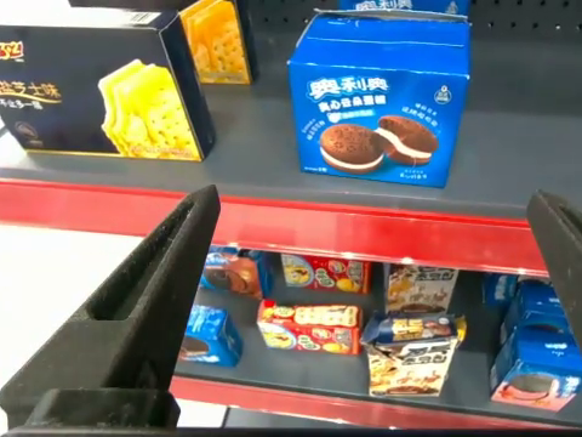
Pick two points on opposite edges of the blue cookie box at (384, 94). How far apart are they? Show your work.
Physical size ≈ 10.9 cm
Edges: (290, 85), (465, 103)
Size in pixels = √((465 - 290)² + (103 - 85)²) = 176 px
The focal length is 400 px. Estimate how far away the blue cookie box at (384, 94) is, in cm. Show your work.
Depth = focal length · physical size / size in pixels = 400 · 10.9 / 176 = 24.8 cm
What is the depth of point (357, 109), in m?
0.258
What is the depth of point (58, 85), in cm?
28.2
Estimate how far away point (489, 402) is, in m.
0.571
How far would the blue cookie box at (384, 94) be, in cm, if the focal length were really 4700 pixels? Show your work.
Depth = focal length · physical size / size in pixels = 4700 · 10.9 / 176 = 291.1 cm
